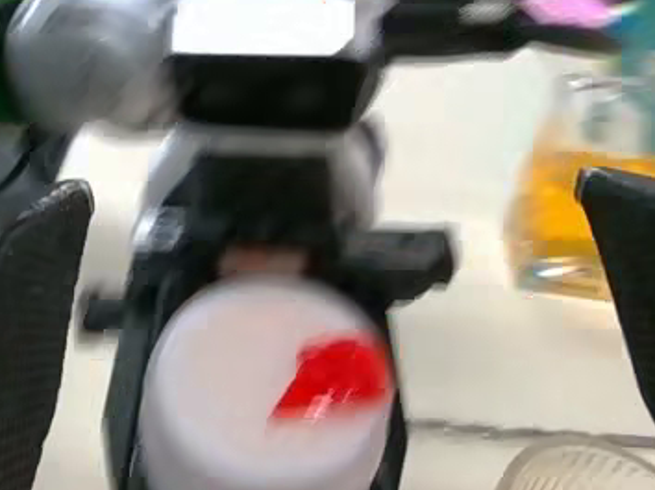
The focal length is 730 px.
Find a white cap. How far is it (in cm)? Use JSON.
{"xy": [256, 485], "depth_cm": 9.7}
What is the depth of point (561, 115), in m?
0.40
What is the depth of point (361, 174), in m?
0.19
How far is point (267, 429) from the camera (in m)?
0.10
